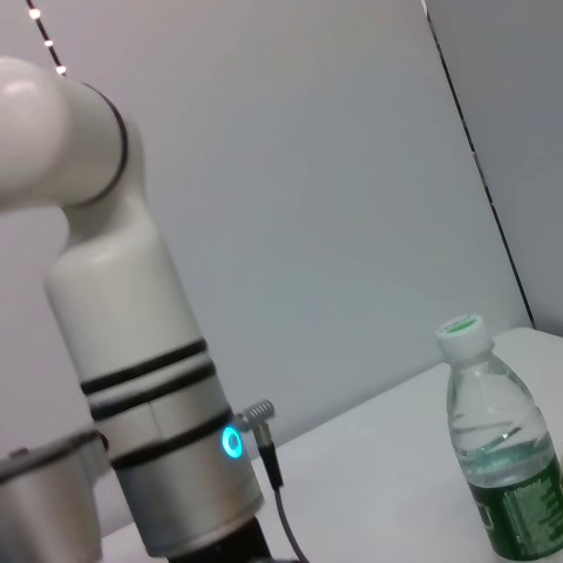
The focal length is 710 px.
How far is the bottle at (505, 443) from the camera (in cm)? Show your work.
True size ~ 5.7 cm
Endpoints: (459, 460), (547, 429)
Apparent size = sqrt((547 - 459)**2 + (460 - 429)**2) = 93 px
Depth = focal length * true size / apparent size = 710 * 5.7 / 93 = 43.5 cm
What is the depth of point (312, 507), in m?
0.66
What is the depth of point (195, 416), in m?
0.35
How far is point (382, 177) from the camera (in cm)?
83.8
